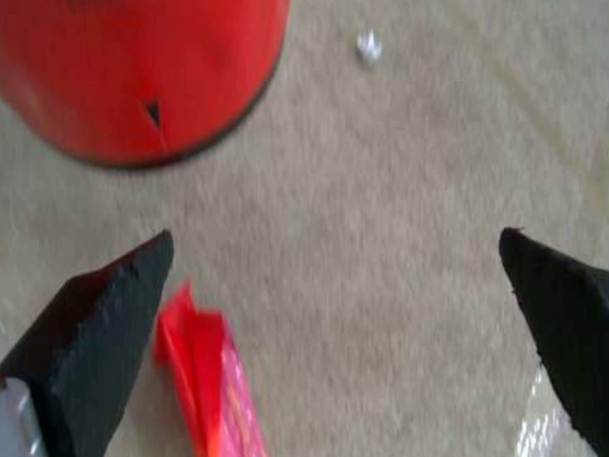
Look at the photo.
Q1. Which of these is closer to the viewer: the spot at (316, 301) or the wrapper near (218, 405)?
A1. the wrapper near (218, 405)

